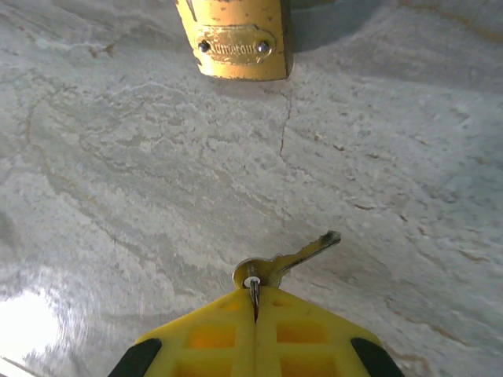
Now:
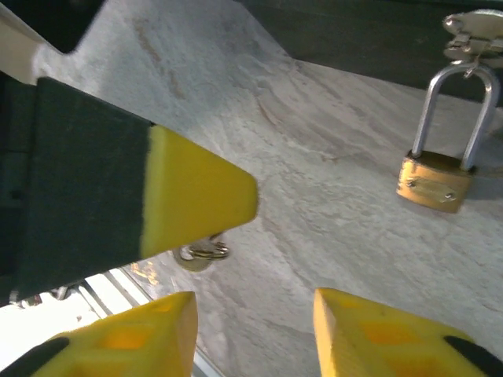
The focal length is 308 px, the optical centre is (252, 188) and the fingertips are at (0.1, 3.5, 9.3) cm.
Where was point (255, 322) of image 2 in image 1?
[93, 321]
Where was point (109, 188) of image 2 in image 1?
out of view
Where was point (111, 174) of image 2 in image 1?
out of view
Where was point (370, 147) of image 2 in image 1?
[149, 10]
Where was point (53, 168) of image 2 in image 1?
out of view
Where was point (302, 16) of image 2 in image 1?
out of view
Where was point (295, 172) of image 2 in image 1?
[64, 88]
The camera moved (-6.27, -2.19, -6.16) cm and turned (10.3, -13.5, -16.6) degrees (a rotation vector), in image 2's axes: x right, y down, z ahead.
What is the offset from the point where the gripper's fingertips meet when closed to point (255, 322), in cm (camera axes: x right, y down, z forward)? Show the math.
Same point in image 1: (93, 321)
Lens distortion: small
Without the rotation = (93, 321) rotated by (-10.3, 13.5, 16.6) degrees = (130, 332)
Shift in x = 130 - 255 = -125 px
Pixels from centre = 130 - 252 = -122 px
Depth = (focal length · move right - pixels from centre · move ahead) / shift = (308 · (-6.27) - (-122) · (-6.16)) / (-125) = (-1931.16 - 751.52) / (-125) = -2682.68 / (-125) = 21.5 cm
Right of the camera = (x - centre x) · depth / focal length = (255 - 252) · 21.5 / 308 = 0.2 cm
Down from the camera = (y - centre y) · depth / focal length = (322 - 188) · 21.5 / 308 = 9.4 cm
Offset = (right, down, depth) - fingertips = (0.2, 9.4, 21.5) - (0.1, 3.5, 9.3) = (0.1, 5.9, 12.2) cm
If I closed now, would that point be between the fingertips? no
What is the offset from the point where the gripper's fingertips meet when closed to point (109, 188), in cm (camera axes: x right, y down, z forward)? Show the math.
Same point in image 1: out of view, so can't triangulate
Estimated depth ≈ 7.8 cm
Right of the camera = (x - centre x) · depth / focal length = (109 - 252) · 7.8 / 308 = -3.6 cm
Down from the camera = (y - centre y) · depth / focal length = (188 - 188) · 7.8 / 308 = 0.0 cm
Offset = (right, down, depth) - fingertips = (-3.6, 0.0, 7.8) - (0.1, 3.5, 9.3) = (-3.7, -3.5, -1.5) cm
If I closed now, would that point be between the fingertips? no
